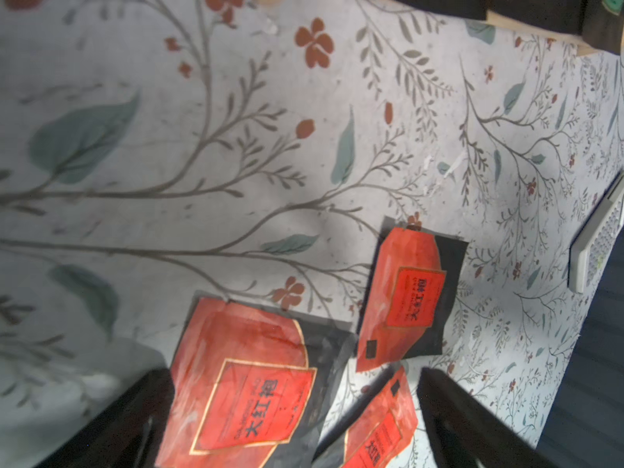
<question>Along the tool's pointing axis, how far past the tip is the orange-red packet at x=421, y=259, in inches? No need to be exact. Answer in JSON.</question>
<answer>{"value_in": 3}</answer>
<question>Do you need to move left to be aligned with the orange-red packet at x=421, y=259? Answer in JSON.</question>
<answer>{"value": false}</answer>
